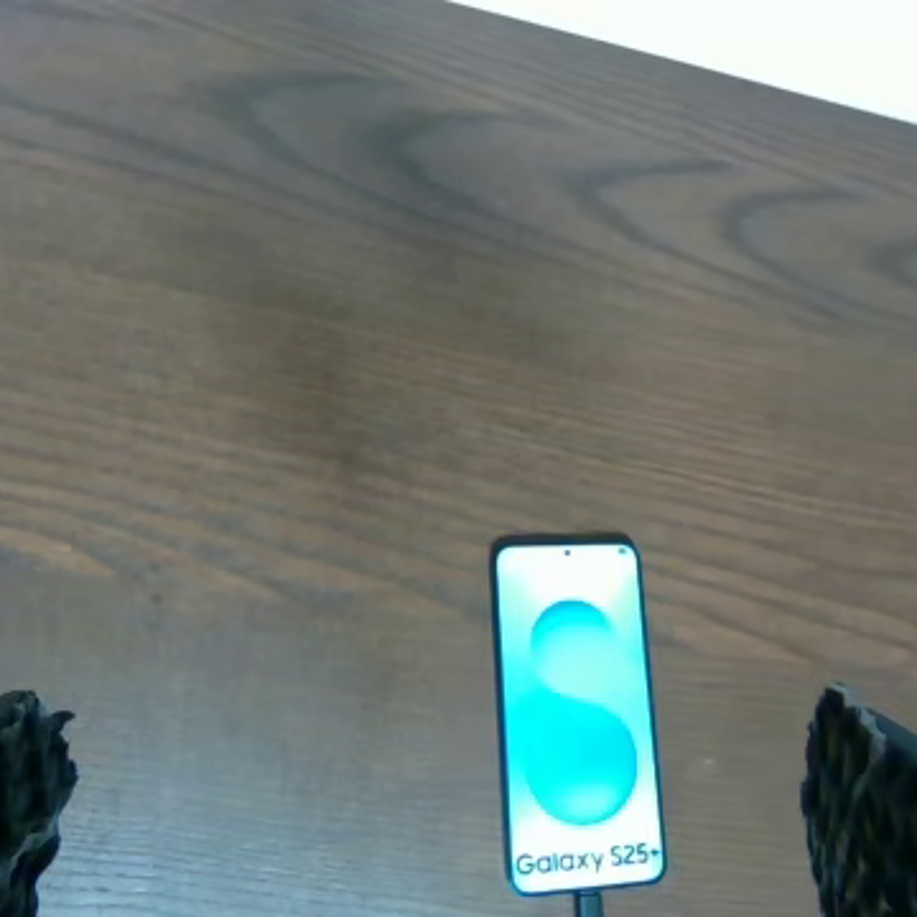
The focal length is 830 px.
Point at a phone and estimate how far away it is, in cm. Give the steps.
Location: (582, 798)
Edges: (496, 716), (654, 707)
Span in the image = sqrt((654 - 496)^2 + (716 - 707)^2) = 158 px
True span ≈ 7.7 cm
Distance from the camera = focal length * true span / span in the image = 830 * 7.7 / 158 = 40.4 cm
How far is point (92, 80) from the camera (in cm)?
42.0
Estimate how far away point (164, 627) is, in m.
0.366
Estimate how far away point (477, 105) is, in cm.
46.4
